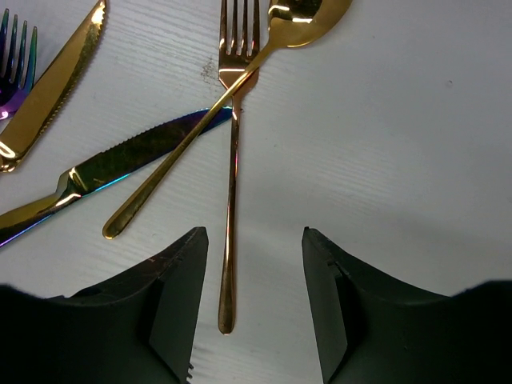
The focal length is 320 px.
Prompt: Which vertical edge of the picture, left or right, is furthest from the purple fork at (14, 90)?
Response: right

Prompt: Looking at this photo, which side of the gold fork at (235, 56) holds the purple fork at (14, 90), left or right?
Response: left

